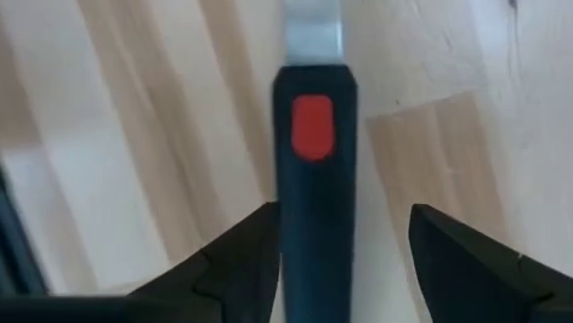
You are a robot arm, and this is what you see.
Input: What depth does the camera see the surface at 471,119 at?
Output: 0.13 m.
Input: For my depth test, please say which of the surface at 347,130 and the surface at 98,244 is the farther object.
Output: The surface at 98,244.
Input: Need to know how much deeper the surface at 60,271 is than the surface at 522,207.
Output: 0.03 m.
Input: Looking at this photo, what's the depth of the surface at 446,183?
Output: 0.14 m.
Input: i need the depth for the surface at 406,256
Output: 0.14 m.
Input: Give the 3D distance separating the surface at 60,271 and the surface at 446,183.
Output: 0.16 m.
Input: Length of the straight line joining the surface at 522,207 and the surface at 471,119?
Output: 0.04 m.
